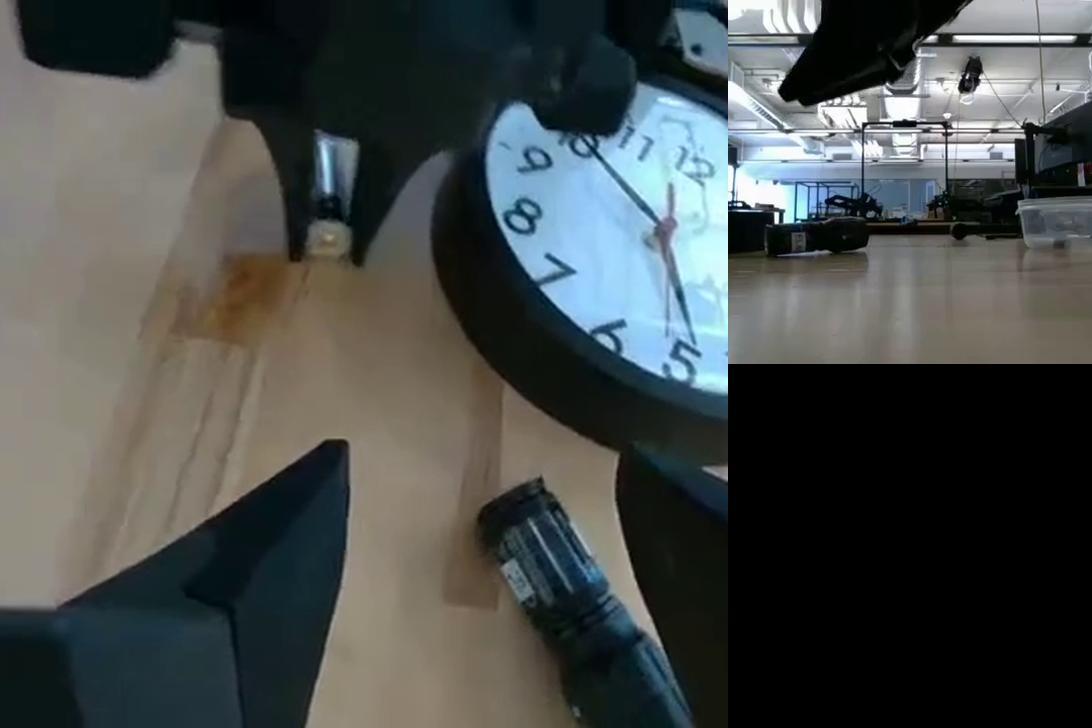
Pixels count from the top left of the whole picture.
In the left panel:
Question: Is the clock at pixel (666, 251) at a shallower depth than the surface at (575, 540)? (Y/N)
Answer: N.

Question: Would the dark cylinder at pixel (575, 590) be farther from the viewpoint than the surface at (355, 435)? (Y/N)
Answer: N.

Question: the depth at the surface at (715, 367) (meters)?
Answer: 0.241 m.

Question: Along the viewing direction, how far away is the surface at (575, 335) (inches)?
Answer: 9.3 in.

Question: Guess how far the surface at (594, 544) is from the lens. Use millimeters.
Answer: 233 mm.

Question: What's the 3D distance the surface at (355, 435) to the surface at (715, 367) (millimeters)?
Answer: 142 mm.

